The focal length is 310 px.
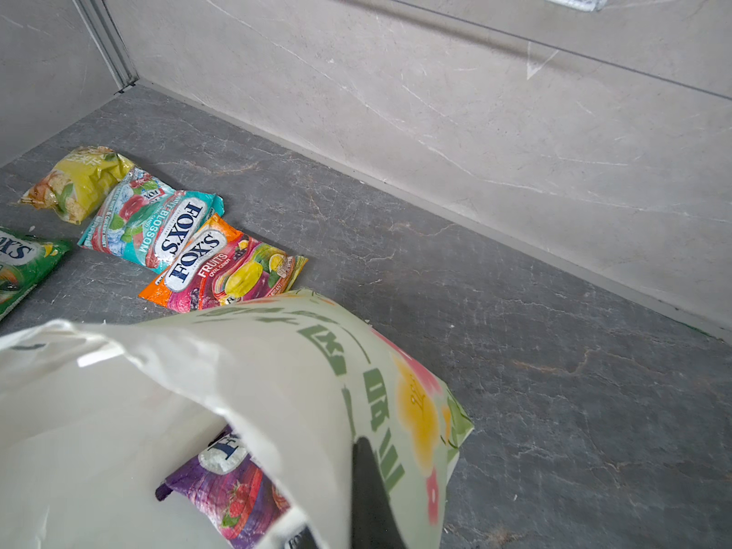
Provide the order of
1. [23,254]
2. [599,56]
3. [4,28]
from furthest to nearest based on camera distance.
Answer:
[4,28] → [23,254] → [599,56]

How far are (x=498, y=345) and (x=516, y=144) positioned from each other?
0.234 meters

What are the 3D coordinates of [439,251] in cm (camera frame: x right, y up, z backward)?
(10.5, 3.1, -45.1)

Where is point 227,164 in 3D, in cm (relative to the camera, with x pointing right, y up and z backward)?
(-23.4, 17.2, -50.8)

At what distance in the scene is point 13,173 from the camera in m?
0.467

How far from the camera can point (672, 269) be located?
0.416 meters

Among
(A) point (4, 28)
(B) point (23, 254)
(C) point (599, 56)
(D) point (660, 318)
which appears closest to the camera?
(C) point (599, 56)

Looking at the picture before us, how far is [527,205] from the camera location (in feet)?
1.447

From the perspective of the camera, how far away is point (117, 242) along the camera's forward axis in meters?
0.386

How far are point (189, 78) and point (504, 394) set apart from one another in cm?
72.0

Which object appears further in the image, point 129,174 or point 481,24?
point 129,174

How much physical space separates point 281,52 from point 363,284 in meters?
0.342

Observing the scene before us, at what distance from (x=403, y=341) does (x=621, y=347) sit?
0.912 feet

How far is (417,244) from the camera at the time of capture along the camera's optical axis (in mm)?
455

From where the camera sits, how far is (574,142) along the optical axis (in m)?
0.359

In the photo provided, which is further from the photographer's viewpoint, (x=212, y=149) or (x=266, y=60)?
(x=212, y=149)

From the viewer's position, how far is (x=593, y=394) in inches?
14.53

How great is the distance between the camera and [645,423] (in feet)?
1.174

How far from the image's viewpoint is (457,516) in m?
0.300

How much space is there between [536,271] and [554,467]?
9.13 inches

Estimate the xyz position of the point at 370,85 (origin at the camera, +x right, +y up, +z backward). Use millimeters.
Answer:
(5, 241, -421)

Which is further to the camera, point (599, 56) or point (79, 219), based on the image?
point (79, 219)

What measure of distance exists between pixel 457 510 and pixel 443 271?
0.842 ft
